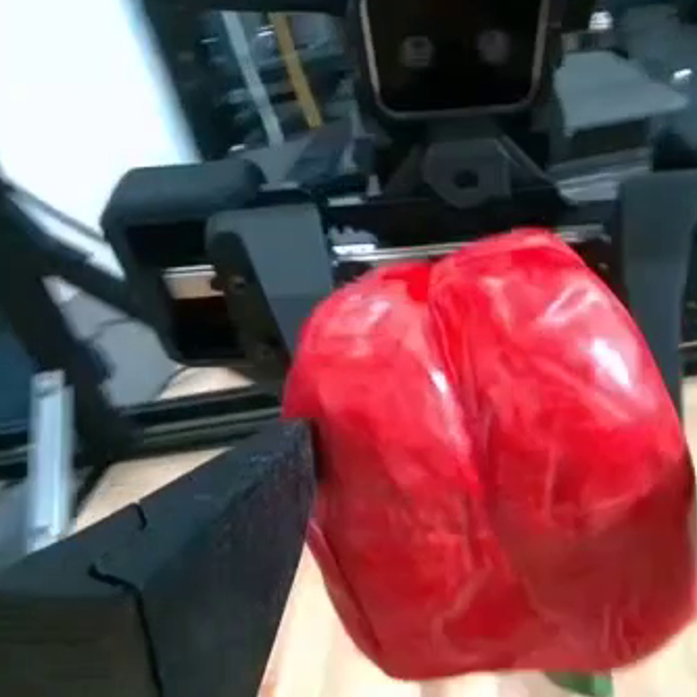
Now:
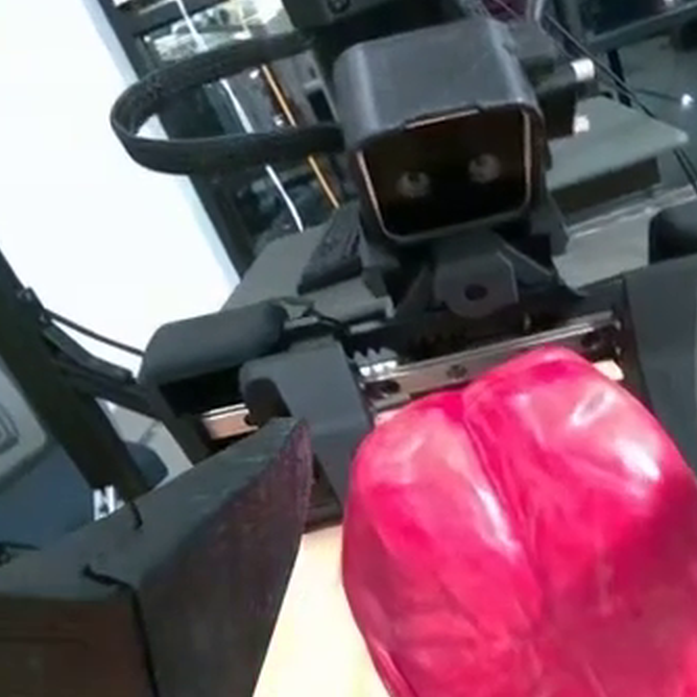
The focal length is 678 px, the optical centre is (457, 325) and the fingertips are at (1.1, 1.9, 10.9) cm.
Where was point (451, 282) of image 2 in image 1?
[442, 164]
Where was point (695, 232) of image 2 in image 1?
out of view
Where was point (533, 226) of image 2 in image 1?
[534, 122]
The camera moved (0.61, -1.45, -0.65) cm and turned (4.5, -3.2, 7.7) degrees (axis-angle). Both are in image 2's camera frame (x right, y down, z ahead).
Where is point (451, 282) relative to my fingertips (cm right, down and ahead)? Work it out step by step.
Match in image 1: (442, 164)
Lens distortion: small
Without the rotation = (442, 164) rotated by (-4.5, 3.2, -7.7) degrees = (462, 220)
Parallax in y = 220 − 282 = -62 px
Pixels from centre = 220 − 325 = -105 px
Depth = (focal length × move down − pixels from centre × move ahead) ÷ parallax = (678 × (-1.45) − (-105) × (-0.65)) ÷ (-62) = (-983.1 − 68.25) ÷ (-62) = -1051.35 ÷ (-62) = 17.0 cm
Right of the camera = (x − centre x) × depth ÷ focal length = (451 − 457) × 17.0 ÷ 678 = -0.2 cm
Down from the camera = (y − centre y) × depth ÷ focal length = (282 − 325) × 17.0 ÷ 678 = -1.1 cm
From the fingertips = (right, down, depth) − fingertips = (-0.2, -1.1, 17.0) − (1.1, 1.9, 10.9) = (-1.3, -3.0, 6.1) cm
Between the fingers? no
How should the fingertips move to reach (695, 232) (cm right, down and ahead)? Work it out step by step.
Match in image 1: out of view, so can't triangulate
Estimated depth ≈ 19.4 cm
Right of the camera = (x − centre x) × depth ÷ focal length = (695 − 457) × 19.4 ÷ 678 = 6.8 cm
Down from the camera = (y − centre y) × depth ÷ focal length = (232 − 325) × 19.4 ÷ 678 = -2.7 cm
From the fingertips = (right, down, depth) − fingertips = (6.8, -2.7, 19.4) − (1.1, 1.9, 10.9) = (5.7, -4.6, 8.5) cm
Between the fingers? no
